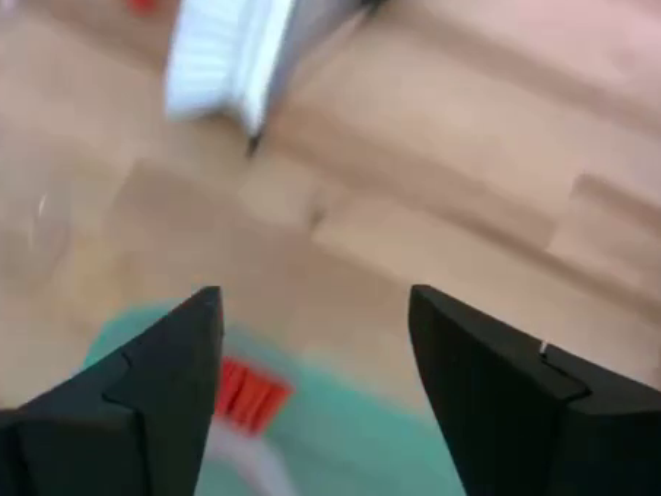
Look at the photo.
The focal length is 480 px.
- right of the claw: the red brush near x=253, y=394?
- no
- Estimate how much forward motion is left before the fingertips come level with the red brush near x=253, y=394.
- 7.8 cm
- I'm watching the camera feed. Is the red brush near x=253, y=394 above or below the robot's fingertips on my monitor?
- below
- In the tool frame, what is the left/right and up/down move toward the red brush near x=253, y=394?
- left by 2.4 cm, then down by 8.7 cm
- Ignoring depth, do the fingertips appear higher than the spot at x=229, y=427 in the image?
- yes
